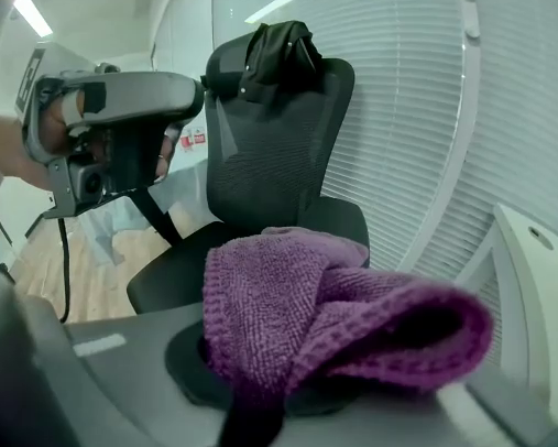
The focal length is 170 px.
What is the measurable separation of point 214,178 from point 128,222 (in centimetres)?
35.2

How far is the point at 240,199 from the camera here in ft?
1.917

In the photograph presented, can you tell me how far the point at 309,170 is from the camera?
0.438 m

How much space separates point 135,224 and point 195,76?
1.204 m

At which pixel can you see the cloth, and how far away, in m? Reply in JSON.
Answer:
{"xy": [304, 307], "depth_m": 0.065}

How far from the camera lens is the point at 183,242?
0.607m

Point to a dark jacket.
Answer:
(280, 48)

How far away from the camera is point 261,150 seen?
0.486 m

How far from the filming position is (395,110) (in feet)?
1.032

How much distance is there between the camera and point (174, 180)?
57.0 cm

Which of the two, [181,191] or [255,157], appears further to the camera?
[181,191]

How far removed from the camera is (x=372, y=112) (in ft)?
1.184

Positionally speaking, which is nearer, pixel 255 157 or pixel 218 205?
pixel 255 157

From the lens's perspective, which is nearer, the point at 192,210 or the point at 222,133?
the point at 222,133

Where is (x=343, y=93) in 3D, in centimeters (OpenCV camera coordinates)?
(16.7, -32.9, 33.2)

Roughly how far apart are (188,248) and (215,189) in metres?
0.247

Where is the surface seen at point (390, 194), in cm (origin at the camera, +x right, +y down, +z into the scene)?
(33.0, -8.2, 43.2)

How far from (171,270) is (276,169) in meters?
0.489

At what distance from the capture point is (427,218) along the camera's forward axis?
1.200 feet
